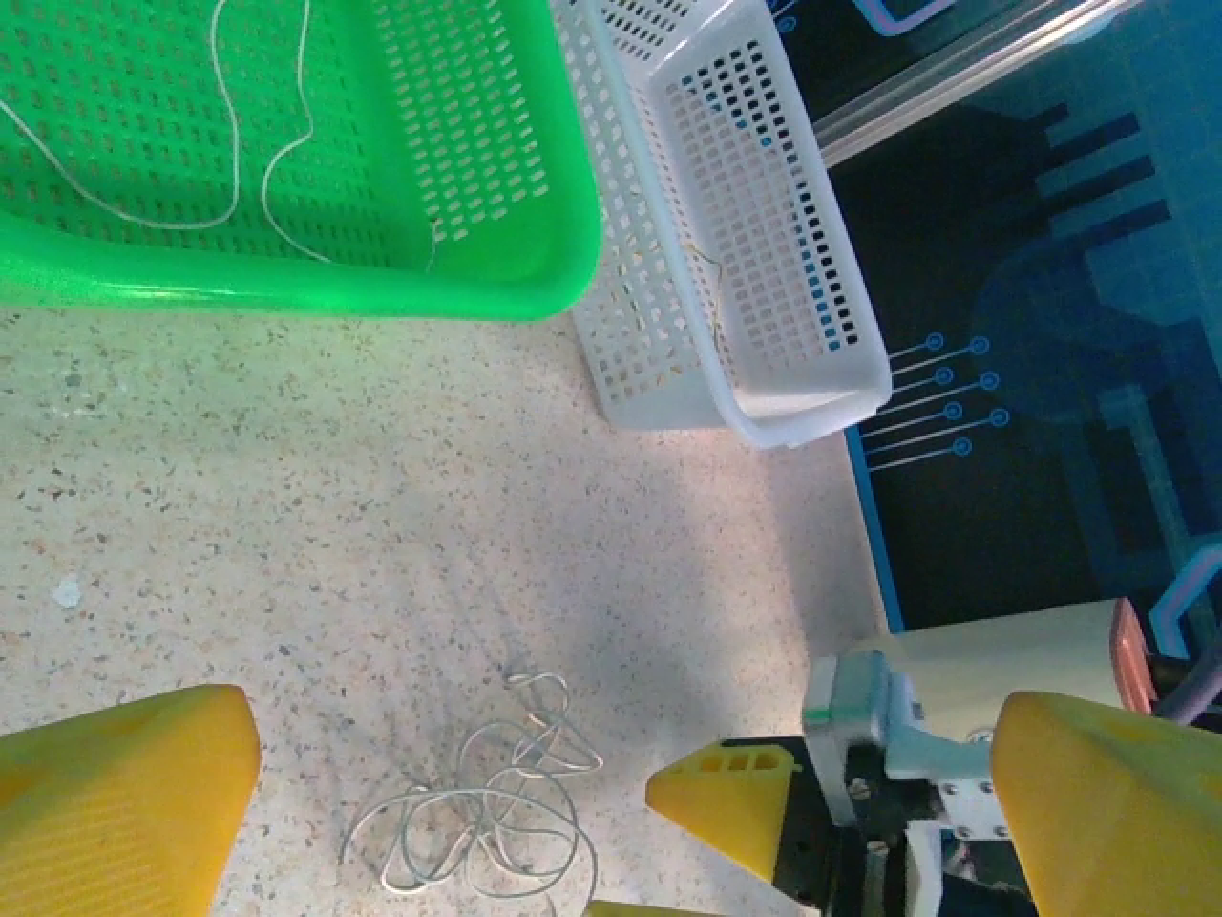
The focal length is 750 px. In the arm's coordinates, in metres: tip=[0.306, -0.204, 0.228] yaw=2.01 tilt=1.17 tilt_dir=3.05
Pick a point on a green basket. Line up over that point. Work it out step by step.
Green basket: at (443, 191)
Going straight down, the gripper lands at: (76, 769)
Gap right in the picture ≈ 0.072 m
Gap up in the picture ≈ 0.260 m
Picture right, in the arm's axes = (cos(yaw), sin(yaw)) = (cos(2.01), sin(2.01)) = (-0.425, 0.905)
Picture up, in the arm's axes = (-sin(yaw), cos(yaw)) = (-0.905, -0.425)
Move = gap right * picture right + gap up * picture up = 0.072 * (-0.425, 0.905) + 0.260 * (-0.905, -0.425) = (-0.266, -0.045) m
New position = tip + move = (0.306, -0.204) + (-0.266, -0.045) = (0.040, -0.249) m
Length of the move = sqrt((-0.266)^2 + (-0.045)^2) = 0.270 m
Already lined up (within 0.02 m)? 0.270 >= 0.02, so no
